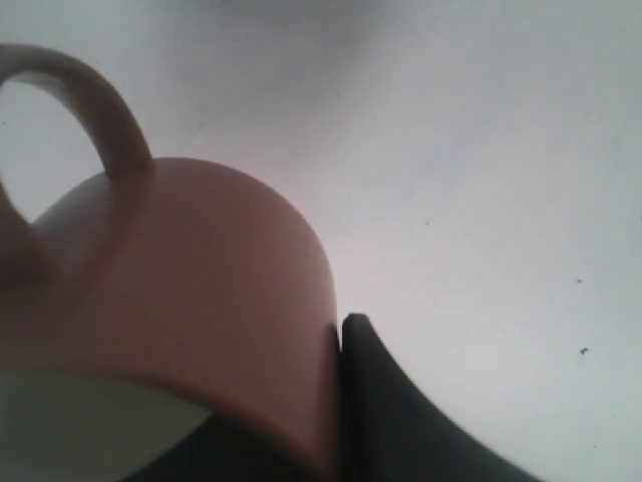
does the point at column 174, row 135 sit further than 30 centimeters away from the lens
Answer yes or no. no
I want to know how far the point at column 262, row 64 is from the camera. around 17.7 centimeters
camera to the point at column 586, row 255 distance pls around 19.3 centimeters
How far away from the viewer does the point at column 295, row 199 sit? around 18.5 centimeters
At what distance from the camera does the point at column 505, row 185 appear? around 18.7 centimeters
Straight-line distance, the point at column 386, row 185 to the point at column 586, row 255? around 8.3 centimeters
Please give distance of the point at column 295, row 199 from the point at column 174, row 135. around 5.0 centimeters
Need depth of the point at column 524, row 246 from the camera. around 19.2 centimeters
